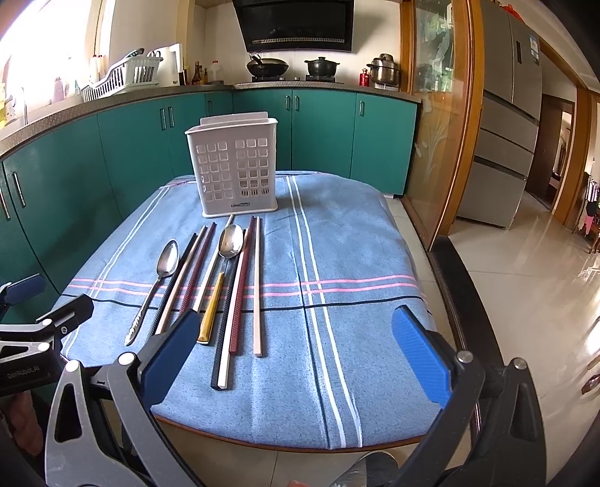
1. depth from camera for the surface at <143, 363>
60 mm
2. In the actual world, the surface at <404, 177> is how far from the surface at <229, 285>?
1583 mm
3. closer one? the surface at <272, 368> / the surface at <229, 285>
the surface at <272, 368>
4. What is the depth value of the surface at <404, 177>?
1486 mm
